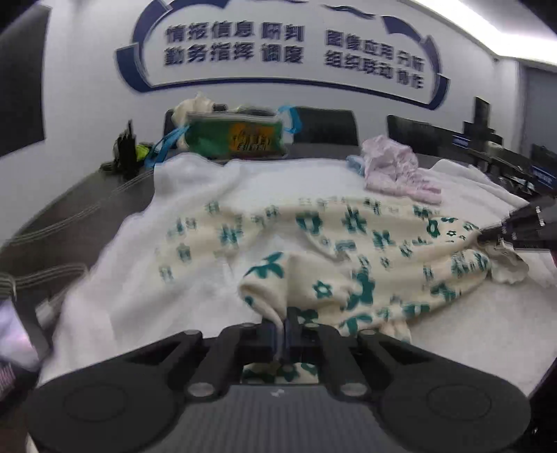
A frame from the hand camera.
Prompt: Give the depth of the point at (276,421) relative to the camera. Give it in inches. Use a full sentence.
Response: Measured from the camera, the point at (276,421) is 1.9 inches away.

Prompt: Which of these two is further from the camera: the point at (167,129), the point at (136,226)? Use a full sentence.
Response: Ranking the point at (167,129) and the point at (136,226) by depth, the farther comes out as the point at (167,129).

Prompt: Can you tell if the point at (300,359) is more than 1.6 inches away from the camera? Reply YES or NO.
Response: YES

